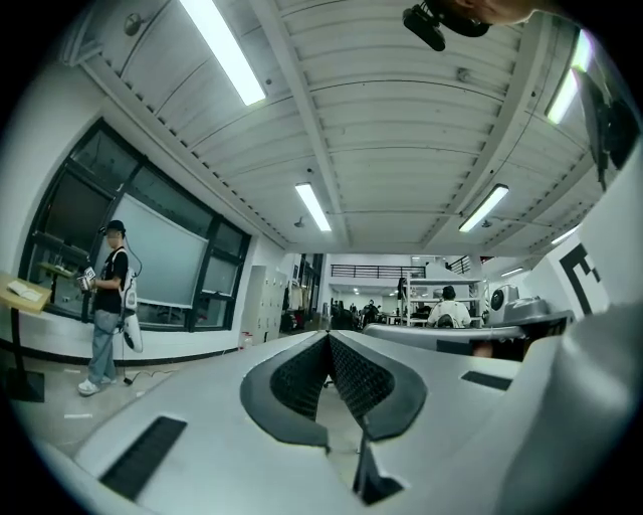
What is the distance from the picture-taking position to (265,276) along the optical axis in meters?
2.934

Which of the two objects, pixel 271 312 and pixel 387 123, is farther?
pixel 271 312

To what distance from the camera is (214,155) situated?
158.9 centimetres

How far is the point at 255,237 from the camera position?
10.928 ft

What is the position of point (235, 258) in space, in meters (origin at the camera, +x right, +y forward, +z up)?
(-1.951, 2.983, -0.035)

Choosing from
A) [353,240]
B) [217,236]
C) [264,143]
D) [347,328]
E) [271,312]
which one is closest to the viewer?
[264,143]

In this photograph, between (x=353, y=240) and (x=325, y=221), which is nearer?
(x=325, y=221)

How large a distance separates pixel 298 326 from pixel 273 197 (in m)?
3.914

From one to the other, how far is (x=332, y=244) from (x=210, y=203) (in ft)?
9.604

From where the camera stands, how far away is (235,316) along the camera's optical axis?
280.3cm

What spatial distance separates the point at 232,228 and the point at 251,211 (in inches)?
22.46

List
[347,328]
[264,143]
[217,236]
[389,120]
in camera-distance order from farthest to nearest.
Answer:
[217,236] > [347,328] > [264,143] > [389,120]

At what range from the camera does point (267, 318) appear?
2.973 m

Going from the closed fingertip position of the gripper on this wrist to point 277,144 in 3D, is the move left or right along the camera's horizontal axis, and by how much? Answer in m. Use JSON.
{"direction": "left", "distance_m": 0.579}

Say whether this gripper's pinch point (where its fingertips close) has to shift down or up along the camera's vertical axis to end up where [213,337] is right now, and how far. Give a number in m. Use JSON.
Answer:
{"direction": "down", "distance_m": 1.366}

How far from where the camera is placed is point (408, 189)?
6.428ft

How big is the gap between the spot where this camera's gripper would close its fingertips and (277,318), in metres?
3.700

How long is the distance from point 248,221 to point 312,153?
78.27 inches

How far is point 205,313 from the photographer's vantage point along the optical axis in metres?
2.318

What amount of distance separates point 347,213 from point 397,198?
0.909 m

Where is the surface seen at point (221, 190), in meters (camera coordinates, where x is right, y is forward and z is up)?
(-1.770, 2.154, 1.107)

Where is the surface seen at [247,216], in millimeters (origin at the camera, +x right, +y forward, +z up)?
(-1595, 2826, 800)

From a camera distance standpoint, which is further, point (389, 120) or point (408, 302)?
point (408, 302)

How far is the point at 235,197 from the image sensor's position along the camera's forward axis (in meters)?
2.468

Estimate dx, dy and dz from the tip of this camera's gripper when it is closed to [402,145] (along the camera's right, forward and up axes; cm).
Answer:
(81.2, 123.4, 126.2)

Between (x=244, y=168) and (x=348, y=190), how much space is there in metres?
1.558

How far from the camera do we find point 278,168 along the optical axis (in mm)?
1859
